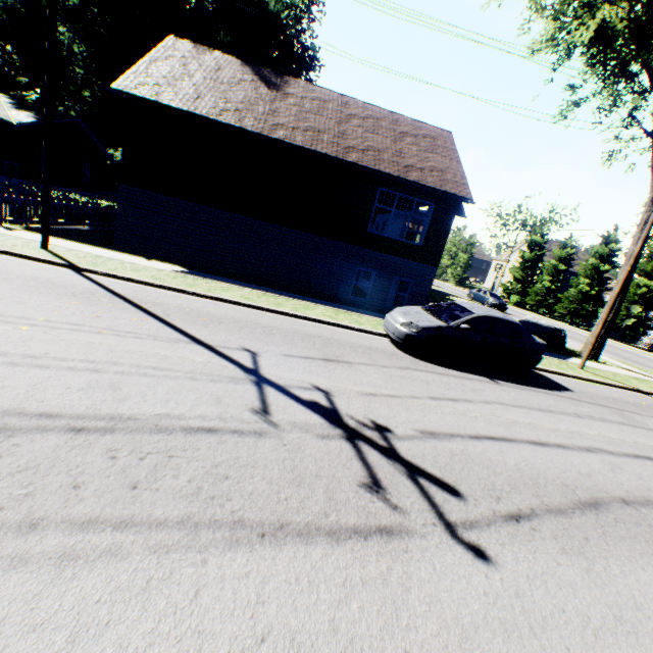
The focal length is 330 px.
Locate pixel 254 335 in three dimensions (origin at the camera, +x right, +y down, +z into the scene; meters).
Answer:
(-1.63, 0.20, 7.42)

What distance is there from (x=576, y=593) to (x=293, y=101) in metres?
19.6

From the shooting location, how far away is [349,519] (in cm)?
310

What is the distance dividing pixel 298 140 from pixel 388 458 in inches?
568

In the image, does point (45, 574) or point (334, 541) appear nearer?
point (45, 574)

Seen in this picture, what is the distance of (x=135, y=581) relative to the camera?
2.14 metres

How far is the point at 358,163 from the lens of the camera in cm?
1470

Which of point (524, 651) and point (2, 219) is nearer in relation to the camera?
point (524, 651)

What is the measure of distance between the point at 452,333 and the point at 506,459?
461 cm

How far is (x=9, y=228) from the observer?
11.3 metres

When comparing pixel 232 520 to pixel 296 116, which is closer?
pixel 232 520

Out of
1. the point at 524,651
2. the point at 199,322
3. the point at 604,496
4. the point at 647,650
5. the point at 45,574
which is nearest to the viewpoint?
the point at 45,574

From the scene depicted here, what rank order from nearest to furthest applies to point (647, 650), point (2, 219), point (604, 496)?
point (647, 650), point (604, 496), point (2, 219)

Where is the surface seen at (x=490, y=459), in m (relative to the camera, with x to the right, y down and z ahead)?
(2.41, 1.96, 4.80)

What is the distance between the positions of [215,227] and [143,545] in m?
14.5

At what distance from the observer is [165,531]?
2516 millimetres

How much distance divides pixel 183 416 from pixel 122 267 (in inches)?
316

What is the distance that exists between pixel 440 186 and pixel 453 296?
71.9ft

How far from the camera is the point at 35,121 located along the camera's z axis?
72.8 ft

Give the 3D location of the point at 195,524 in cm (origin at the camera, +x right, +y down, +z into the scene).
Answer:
(-105, 160, 263)

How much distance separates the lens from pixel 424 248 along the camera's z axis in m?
16.4

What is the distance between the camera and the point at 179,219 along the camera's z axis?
48.4ft

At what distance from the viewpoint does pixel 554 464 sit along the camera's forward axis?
514cm
